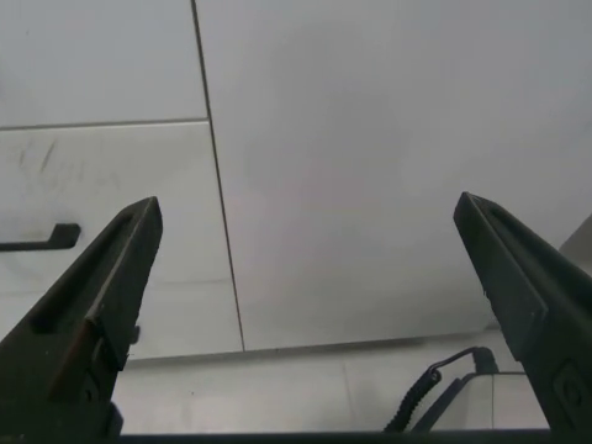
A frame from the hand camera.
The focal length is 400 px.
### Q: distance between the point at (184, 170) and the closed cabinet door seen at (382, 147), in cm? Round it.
Straight line: 16 centimeters.

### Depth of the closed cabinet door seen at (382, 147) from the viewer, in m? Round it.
Maybe 0.33 meters.

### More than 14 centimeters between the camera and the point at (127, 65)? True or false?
True.

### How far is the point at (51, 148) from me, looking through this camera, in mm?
Somewhere near 287 millimeters.

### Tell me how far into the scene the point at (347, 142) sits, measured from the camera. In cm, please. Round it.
About 32 centimeters.

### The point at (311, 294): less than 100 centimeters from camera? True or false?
True.

